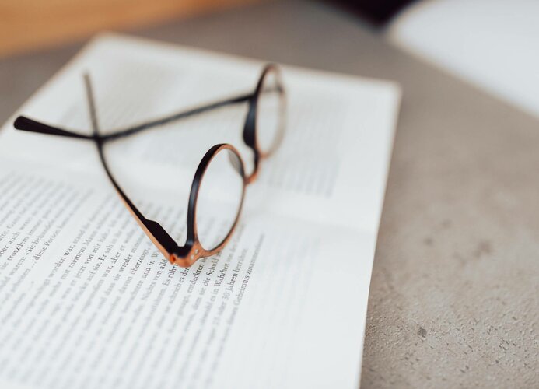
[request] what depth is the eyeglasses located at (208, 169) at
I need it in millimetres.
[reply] 329 millimetres.
